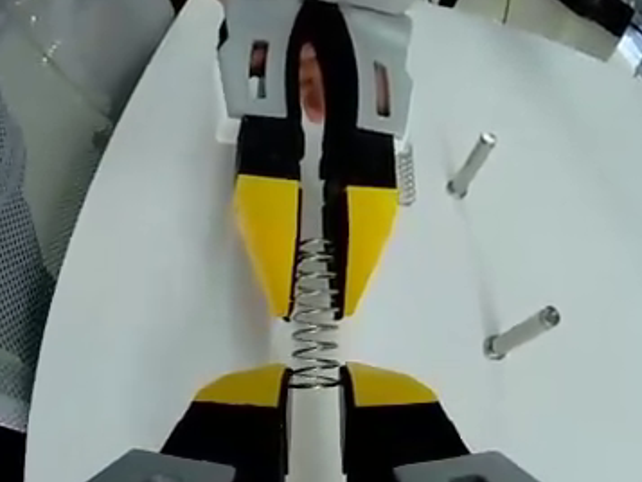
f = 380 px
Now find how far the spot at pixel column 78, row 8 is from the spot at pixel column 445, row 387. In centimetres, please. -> It comes to 41.4 centimetres.
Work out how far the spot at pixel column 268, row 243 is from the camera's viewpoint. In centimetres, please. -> It's roughly 12.7 centimetres from the lens.
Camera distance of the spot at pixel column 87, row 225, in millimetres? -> The camera is 214 millimetres from the spot at pixel column 87, row 225.
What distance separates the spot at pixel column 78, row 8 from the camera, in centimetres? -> It's 24.6 centimetres away.
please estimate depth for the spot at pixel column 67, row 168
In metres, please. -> Around 0.246 metres.
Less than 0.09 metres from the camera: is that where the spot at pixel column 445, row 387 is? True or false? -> false
